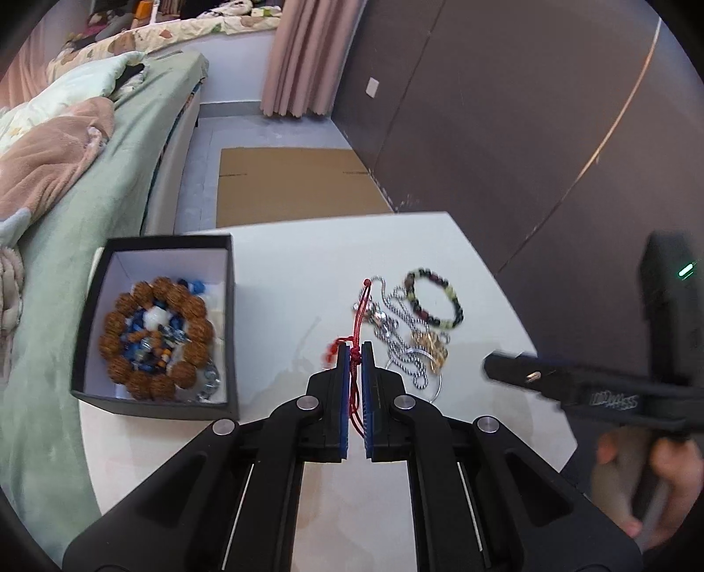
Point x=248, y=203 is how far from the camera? It's roughly 35.8 in from the lens.
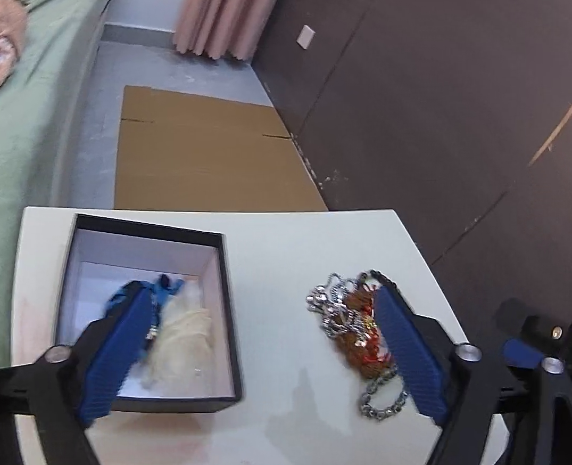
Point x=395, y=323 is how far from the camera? It's roughly 3.9 in from the lens.
